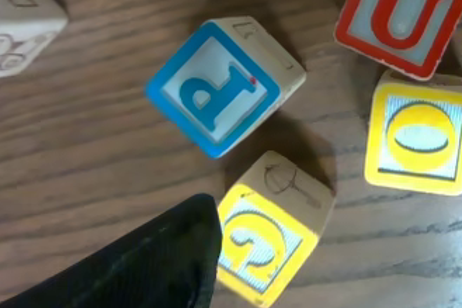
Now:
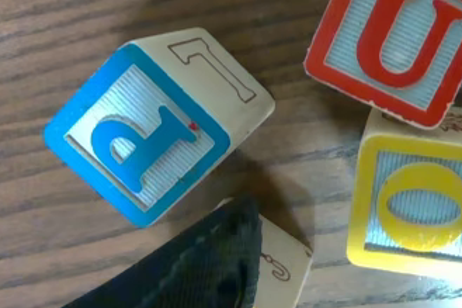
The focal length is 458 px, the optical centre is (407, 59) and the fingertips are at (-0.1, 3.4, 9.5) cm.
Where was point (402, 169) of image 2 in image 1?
[405, 109]
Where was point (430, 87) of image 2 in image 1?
[424, 49]
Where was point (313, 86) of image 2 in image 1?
[336, 60]
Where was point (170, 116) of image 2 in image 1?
[236, 72]
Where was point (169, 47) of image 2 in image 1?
[233, 26]
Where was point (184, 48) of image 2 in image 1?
[242, 28]
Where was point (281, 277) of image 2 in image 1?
[314, 206]
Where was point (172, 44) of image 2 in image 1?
[234, 24]
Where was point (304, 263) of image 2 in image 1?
[329, 201]
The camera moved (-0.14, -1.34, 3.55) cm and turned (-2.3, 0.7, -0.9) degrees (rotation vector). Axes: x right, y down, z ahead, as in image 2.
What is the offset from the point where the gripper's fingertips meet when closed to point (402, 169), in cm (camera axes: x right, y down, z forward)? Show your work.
Same point in image 1: (405, 109)
Lens distortion: small
Without the rotation = (405, 109) rotated by (2.3, -0.7, 0.9) degrees = (399, 90)
Shift in y = 90 - 169 = -79 px
Pixels from centre = 90 - 59 = 31 px
Depth = (focal length * move down - pixels from centre * move ahead) / shift = (458 * (-1.34) - 31 * 3.55) / (-79) = (-613.72 - 110.05) / (-79) = -723.77 / (-79) = 9.2 cm
Right of the camera = (x - centre x) * depth / focal length = (402 - 407) * 9.2 / 458 = -0.1 cm
Down from the camera = (y - centre y) * depth / focal length = (169 - 59) * 9.2 / 458 = 2.2 cm
Offset = (right, down, depth) - fingertips = (-0.1, 2.2, 9.2) - (-0.1, 3.4, 9.5) = (0.0, -1.2, -0.3) cm
Between the fingers? maybe
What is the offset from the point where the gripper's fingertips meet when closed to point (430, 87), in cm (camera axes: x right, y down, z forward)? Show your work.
Same point in image 1: (424, 49)
Lens distortion: small
Without the rotation = (424, 49) rotated by (2.3, -0.7, 0.9) degrees = (419, 31)
Shift in y = 31 - 87 = -56 px
Pixels from centre = 31 - 59 = -28 px
Depth = (focal length * move down - pixels from centre * move ahead) / shift = (458 * (-1.34) - (-28) * 3.55) / (-56) = (-613.72 - (-99.4)) / (-56) = -514.32 / (-56) = 9.2 cm
Right of the camera = (x - centre x) * depth / focal length = (430 - 407) * 9.2 / 458 = 0.5 cm
Down from the camera = (y - centre y) * depth / focal length = (87 - 59) * 9.2 / 458 = 0.6 cm
Offset = (right, down, depth) - fingertips = (0.5, 0.6, 9.2) - (-0.1, 3.4, 9.5) = (0.6, -2.8, -0.3) cm
Between the fingers? no
